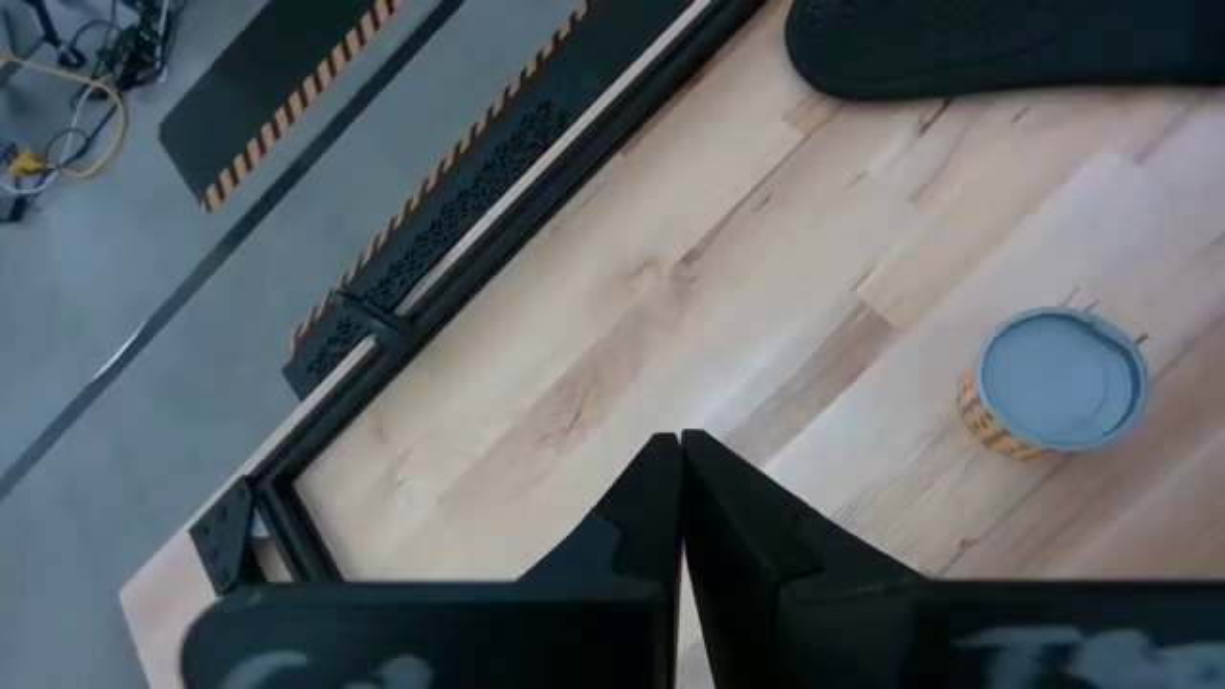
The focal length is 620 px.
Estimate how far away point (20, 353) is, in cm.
218.5
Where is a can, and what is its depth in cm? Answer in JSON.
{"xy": [1053, 391], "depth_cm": 27.1}
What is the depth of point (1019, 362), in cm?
27.9
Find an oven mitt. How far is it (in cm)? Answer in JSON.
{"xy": [877, 48], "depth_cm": 38.1}
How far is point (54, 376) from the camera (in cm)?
209.0
